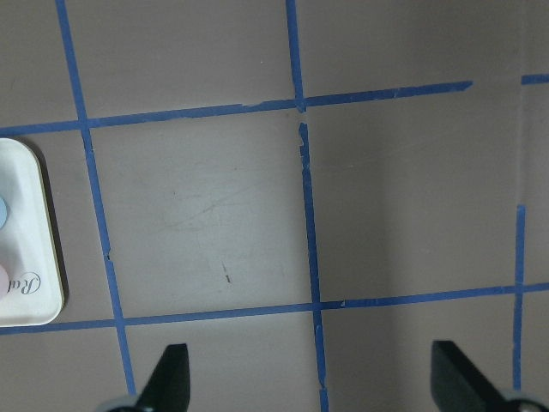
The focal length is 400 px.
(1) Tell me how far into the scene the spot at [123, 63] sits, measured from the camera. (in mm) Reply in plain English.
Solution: The distance from the camera to the spot at [123, 63] is 425 mm.
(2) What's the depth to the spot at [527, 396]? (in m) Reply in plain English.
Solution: Along the camera's viewing axis, the spot at [527, 396] is 0.499 m out.
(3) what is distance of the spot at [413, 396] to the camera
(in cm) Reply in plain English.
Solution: From the lens, the spot at [413, 396] is about 50.1 cm away.
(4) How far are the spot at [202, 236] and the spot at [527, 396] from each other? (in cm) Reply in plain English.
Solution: The actual distance between the spot at [202, 236] and the spot at [527, 396] is close to 45.2 cm.
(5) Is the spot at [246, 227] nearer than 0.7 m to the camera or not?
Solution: Yes.
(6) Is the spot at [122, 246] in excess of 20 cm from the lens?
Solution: Yes.
